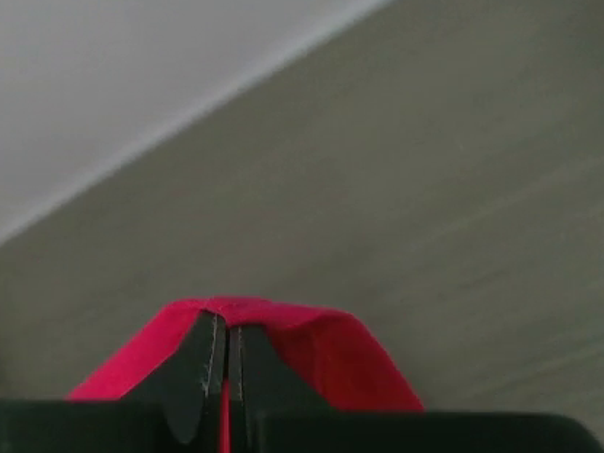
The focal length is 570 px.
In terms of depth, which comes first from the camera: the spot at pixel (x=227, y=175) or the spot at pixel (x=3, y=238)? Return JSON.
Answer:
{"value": "spot at pixel (x=227, y=175)"}
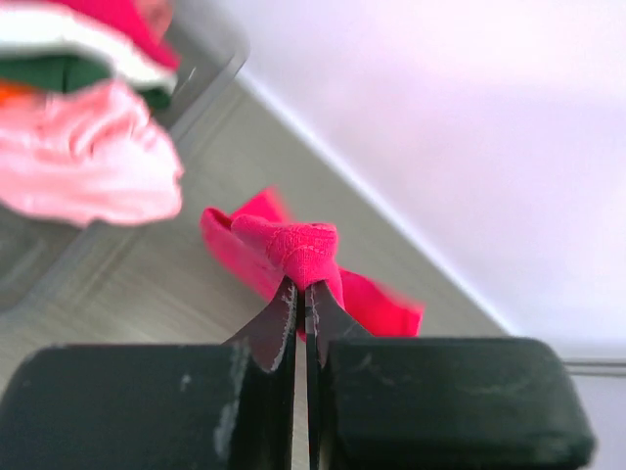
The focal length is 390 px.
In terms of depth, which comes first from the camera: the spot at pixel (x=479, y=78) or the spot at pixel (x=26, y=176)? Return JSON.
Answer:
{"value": "spot at pixel (x=26, y=176)"}
